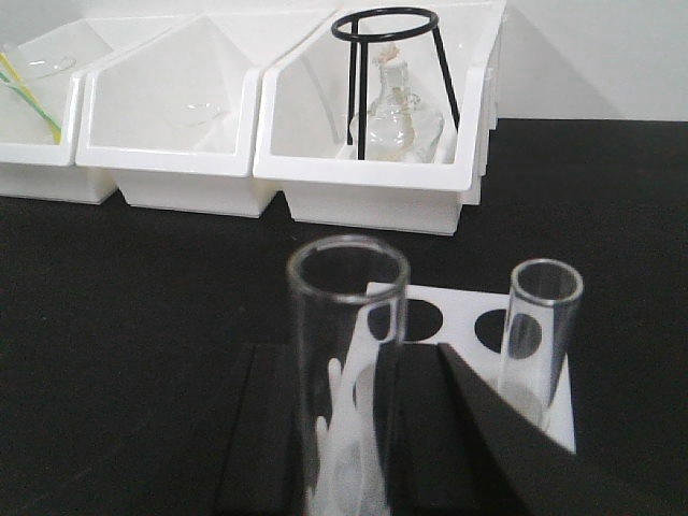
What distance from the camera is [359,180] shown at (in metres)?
0.356

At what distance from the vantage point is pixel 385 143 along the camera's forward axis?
0.424 m

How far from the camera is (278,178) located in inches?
14.82

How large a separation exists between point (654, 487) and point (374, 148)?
28.2cm

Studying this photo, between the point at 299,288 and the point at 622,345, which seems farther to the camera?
the point at 622,345

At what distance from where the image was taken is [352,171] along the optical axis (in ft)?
1.178

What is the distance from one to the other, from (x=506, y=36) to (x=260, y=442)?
19.66 inches

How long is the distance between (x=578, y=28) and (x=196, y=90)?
1.195 feet

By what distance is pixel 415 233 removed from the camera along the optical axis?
39.4 cm

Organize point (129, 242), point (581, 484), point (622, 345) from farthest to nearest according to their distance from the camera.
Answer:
point (129, 242) → point (622, 345) → point (581, 484)

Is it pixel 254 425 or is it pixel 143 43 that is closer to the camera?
pixel 254 425

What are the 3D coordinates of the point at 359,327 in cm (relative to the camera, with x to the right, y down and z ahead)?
(0.3, 1.4, 8.6)

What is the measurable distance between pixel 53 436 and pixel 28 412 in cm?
2.8

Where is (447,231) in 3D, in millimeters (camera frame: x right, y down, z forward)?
(75, -7, 384)

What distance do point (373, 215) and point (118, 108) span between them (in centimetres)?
23.7

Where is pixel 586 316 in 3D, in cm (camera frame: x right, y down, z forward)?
(14.1, 4.4, 31.3)

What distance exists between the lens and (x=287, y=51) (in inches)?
16.89

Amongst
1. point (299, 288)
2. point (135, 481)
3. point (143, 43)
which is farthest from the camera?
point (143, 43)

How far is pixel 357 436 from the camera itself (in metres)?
0.092

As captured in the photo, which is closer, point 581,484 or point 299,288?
point 581,484

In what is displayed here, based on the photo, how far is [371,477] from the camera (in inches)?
3.76

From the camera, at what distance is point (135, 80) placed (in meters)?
0.468

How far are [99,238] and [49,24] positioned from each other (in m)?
0.356
